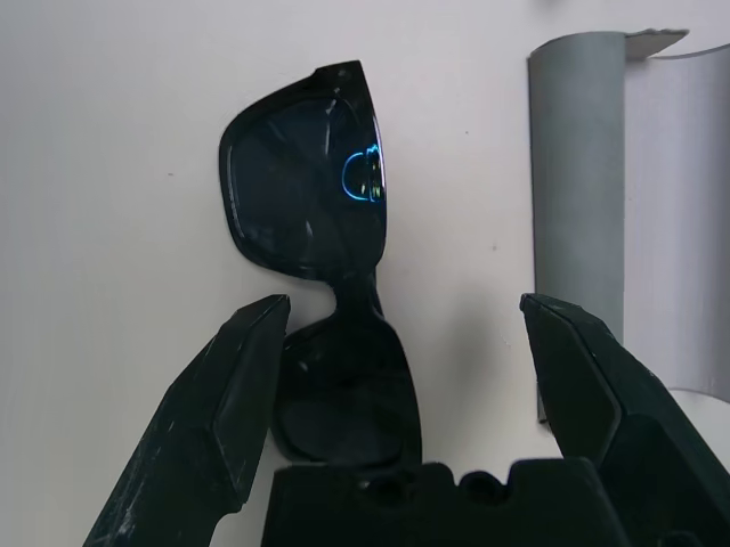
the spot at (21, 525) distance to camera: 6 in.
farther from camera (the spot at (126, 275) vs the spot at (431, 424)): The spot at (431, 424).
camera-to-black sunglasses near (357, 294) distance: 6 in.
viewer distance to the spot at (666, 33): 7 in.
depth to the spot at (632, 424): 3 in.
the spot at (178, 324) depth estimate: 6 in.
